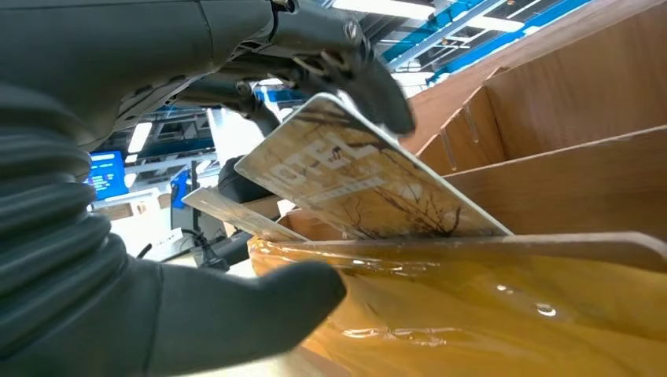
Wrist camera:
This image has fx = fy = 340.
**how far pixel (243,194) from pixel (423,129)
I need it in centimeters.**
approximately 58.3 centimeters

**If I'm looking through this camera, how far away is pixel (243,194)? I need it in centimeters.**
approximately 75.4 centimeters

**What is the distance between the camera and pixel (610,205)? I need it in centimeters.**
approximately 6.9 centimeters

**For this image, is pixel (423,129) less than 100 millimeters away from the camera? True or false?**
false

